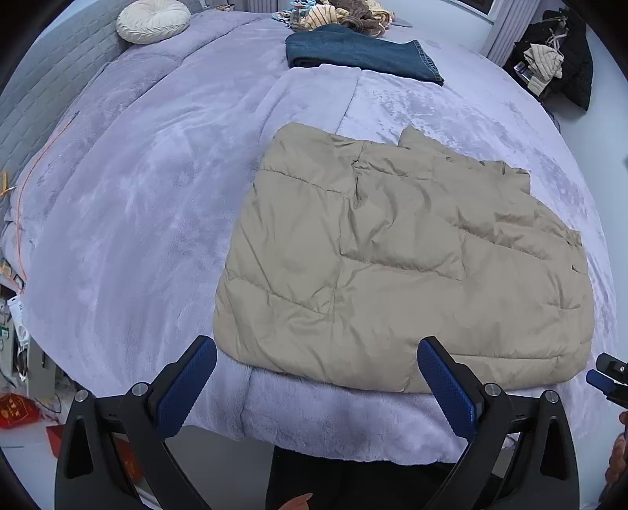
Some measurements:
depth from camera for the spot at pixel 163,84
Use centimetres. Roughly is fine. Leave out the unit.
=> 40
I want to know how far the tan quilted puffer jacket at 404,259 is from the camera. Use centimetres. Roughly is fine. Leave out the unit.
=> 22
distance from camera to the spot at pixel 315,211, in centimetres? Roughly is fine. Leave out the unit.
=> 24
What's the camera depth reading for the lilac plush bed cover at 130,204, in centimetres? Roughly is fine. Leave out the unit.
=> 28
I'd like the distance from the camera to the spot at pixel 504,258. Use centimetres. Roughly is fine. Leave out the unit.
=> 22
